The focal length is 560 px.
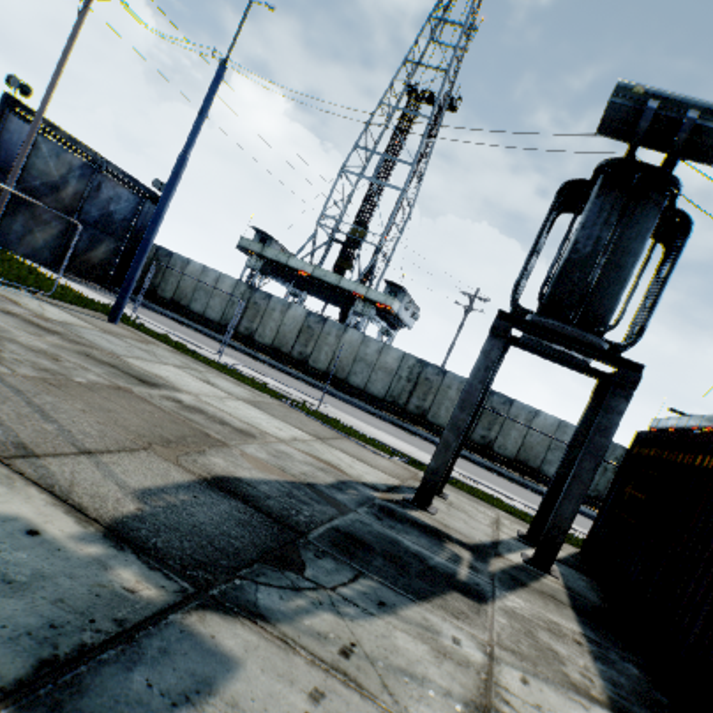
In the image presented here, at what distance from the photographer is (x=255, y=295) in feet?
109

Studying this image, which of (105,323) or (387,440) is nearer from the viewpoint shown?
(105,323)

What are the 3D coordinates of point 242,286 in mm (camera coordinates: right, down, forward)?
(-6779, -4022, 33397)

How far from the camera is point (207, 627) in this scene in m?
3.30

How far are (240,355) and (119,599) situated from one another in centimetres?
2490

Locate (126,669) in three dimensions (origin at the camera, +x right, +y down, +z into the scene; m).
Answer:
(-1.12, 1.52, 2.65)

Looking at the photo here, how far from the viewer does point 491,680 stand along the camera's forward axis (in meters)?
4.31

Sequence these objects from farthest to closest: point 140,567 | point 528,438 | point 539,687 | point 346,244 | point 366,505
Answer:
point 346,244
point 528,438
point 366,505
point 539,687
point 140,567

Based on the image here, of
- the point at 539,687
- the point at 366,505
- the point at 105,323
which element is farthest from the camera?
the point at 105,323

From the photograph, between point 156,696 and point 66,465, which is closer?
point 156,696

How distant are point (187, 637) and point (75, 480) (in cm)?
200

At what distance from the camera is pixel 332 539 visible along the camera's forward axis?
593cm

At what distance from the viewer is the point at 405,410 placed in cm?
3012

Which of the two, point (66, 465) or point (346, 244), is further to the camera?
point (346, 244)

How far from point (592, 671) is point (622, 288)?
234 inches

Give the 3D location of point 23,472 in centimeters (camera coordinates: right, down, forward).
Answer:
(-256, 90, 424)

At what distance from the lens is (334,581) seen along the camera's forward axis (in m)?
4.83

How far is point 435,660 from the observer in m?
4.20

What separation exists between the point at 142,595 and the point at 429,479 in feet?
22.5

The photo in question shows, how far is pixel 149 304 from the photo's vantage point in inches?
1254

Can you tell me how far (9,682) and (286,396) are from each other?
15188 millimetres

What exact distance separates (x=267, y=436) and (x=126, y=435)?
12.0 feet

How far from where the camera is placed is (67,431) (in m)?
5.55
